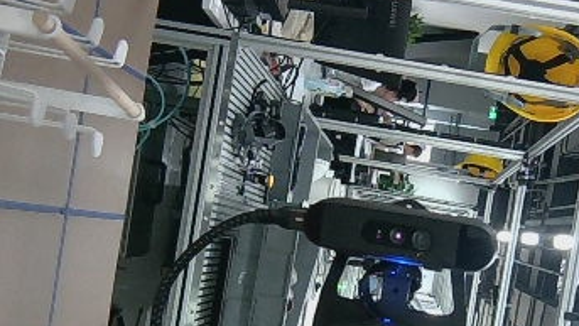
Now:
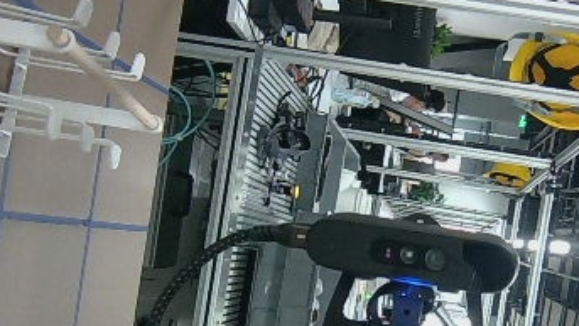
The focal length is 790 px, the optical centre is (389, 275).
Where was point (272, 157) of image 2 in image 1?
[247, 146]
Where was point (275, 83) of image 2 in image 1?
[251, 71]
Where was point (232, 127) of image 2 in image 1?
[206, 115]
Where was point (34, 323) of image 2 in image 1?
[11, 312]
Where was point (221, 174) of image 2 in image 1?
[196, 163]
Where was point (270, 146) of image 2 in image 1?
[246, 134]
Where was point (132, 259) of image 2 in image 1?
[109, 247]
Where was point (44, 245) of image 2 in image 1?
[22, 233]
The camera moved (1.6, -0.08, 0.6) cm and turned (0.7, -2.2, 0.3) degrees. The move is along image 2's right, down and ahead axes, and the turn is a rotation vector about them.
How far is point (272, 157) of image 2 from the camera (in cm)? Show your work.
Same point in image 1: (247, 146)
Lens distortion: small
Corrected for the turn = (247, 146) rotated by (-0.7, 2.2, -0.3) degrees = (278, 157)
Shift in x = 278 - 272 = 6 px, too small to triangulate
Depth by eye ≈ 225.8 cm
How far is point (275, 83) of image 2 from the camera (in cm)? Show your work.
Same point in image 1: (251, 71)
Lens distortion: small
Corrected for the turn = (251, 71) rotated by (-0.7, 2.2, -0.3) degrees = (281, 83)
Shift in x = 281 - 275 = 6 px, too small to triangulate
Depth by eye ≈ 220.5 cm
